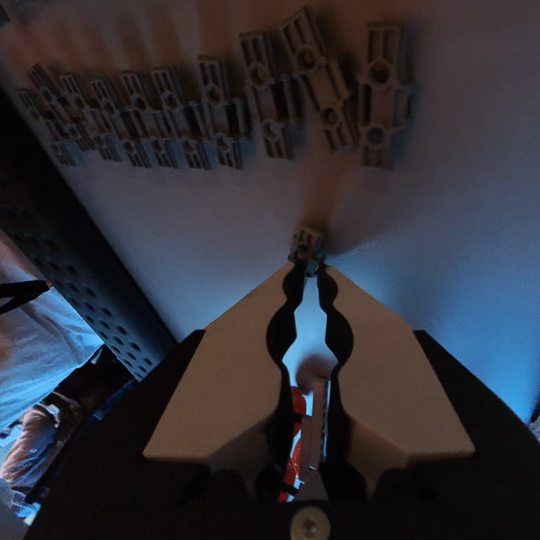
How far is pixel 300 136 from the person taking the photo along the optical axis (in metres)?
0.124

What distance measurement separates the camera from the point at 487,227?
4.10 inches

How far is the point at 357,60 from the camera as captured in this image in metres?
0.099

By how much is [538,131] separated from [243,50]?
8.8 cm

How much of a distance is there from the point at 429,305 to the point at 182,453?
113mm

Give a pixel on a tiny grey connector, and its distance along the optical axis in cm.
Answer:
[306,243], 14.4 cm

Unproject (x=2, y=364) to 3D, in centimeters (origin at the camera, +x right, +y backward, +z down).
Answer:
(-25.4, -36.8, 9.6)

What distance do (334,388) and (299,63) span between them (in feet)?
0.302

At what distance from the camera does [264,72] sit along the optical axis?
114mm

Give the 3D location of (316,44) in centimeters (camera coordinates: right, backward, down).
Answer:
(1.5, -9.6, -6.1)

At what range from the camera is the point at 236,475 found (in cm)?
5.9

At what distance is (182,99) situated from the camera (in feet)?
0.446

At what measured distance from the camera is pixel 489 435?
5.9 cm

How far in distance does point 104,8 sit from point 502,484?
18.5cm

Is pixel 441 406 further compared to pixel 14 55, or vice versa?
pixel 14 55

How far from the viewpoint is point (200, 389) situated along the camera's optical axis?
0.258ft
